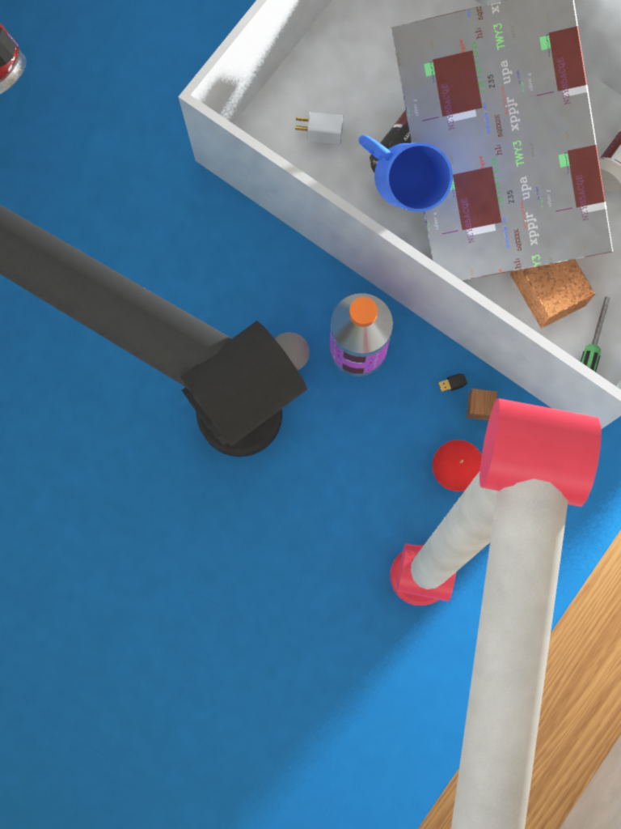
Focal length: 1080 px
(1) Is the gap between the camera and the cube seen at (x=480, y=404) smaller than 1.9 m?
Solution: Yes.
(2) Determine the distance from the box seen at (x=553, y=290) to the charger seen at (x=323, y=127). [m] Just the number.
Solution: 0.35
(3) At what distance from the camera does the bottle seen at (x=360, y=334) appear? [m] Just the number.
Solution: 1.18
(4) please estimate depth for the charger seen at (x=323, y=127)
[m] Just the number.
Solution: 1.34
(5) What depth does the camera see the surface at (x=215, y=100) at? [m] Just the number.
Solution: 1.28
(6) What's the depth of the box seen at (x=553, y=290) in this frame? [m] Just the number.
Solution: 1.28
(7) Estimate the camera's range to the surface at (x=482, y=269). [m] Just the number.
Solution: 1.24
